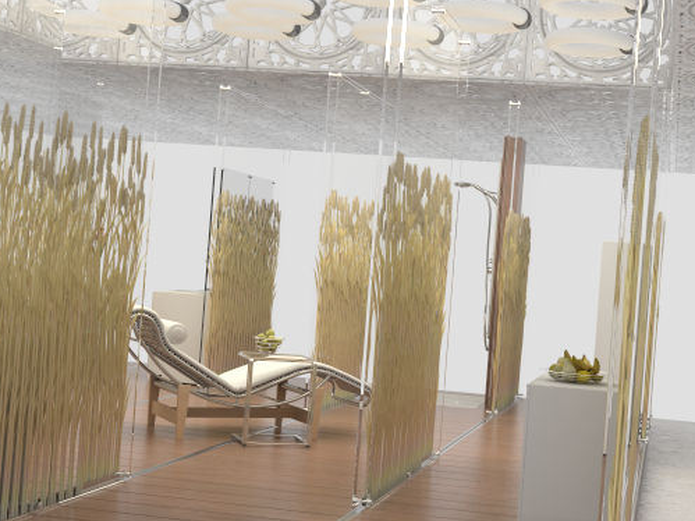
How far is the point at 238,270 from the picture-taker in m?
11.2

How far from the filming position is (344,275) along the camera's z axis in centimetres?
997

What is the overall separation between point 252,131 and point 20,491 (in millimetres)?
6463

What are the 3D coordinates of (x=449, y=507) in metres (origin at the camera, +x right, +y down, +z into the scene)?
(0.50, 1.22, 6.05)

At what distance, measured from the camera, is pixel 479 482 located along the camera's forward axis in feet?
22.4

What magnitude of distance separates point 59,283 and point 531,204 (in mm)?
6655

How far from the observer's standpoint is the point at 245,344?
11569mm

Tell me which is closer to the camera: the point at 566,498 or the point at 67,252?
the point at 566,498

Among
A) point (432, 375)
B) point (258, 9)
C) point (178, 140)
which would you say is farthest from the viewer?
point (178, 140)

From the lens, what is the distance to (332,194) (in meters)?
9.45

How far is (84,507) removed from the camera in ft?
18.3

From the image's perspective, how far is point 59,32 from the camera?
5.29 meters

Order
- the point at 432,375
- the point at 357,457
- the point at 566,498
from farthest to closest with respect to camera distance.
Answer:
1. the point at 432,375
2. the point at 357,457
3. the point at 566,498

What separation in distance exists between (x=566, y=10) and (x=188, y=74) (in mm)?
4297

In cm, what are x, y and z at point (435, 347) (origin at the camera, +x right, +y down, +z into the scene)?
(52, 51, 724)

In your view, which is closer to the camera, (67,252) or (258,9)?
(67,252)

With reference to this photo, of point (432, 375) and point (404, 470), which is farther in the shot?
point (432, 375)

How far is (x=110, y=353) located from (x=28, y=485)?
2.82ft

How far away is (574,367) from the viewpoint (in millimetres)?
5185

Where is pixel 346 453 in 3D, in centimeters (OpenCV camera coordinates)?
(-1, 118, 761)

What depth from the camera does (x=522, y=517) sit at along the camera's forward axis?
4.94 meters

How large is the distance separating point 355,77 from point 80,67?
221 inches

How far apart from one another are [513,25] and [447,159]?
2356mm
